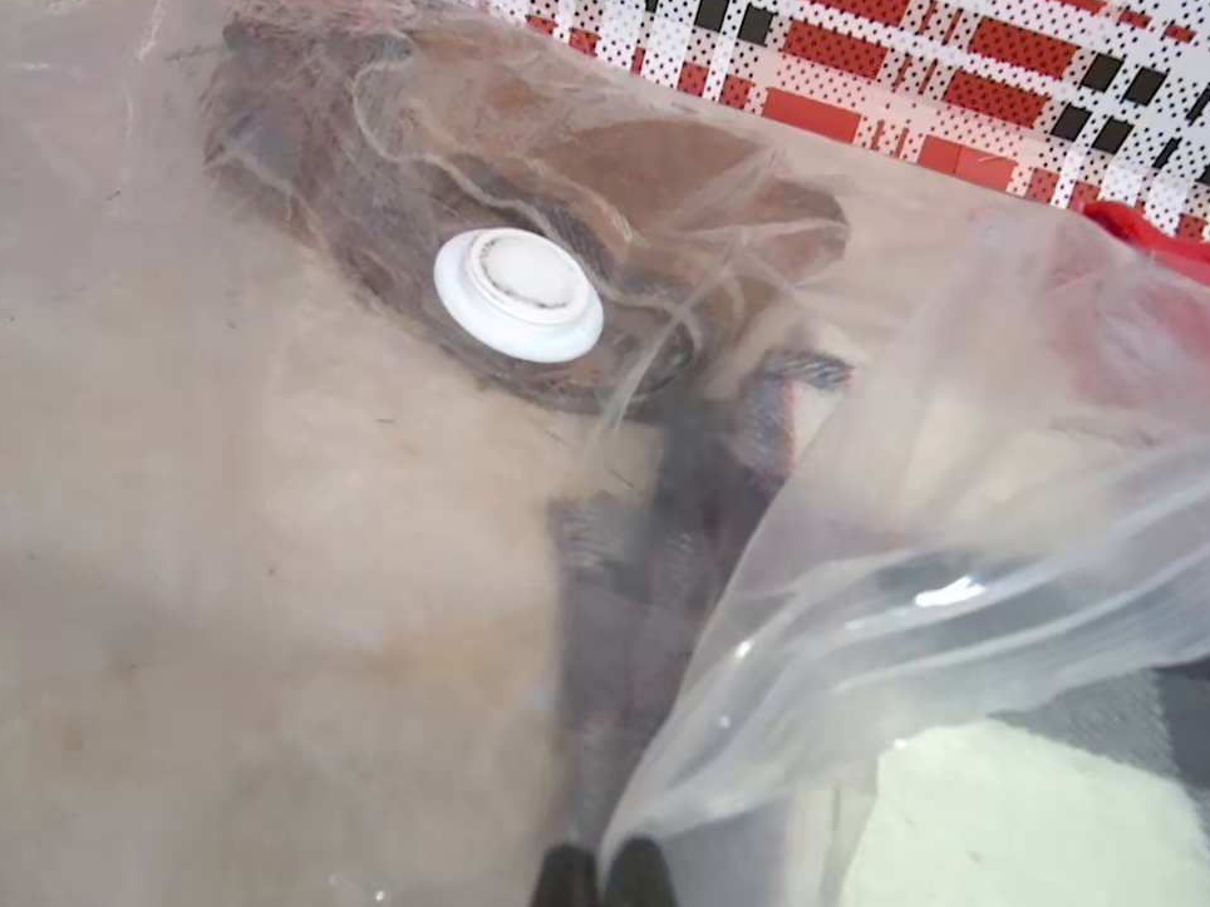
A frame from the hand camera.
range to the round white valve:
29.1 centimetres
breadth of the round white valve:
6.4 centimetres
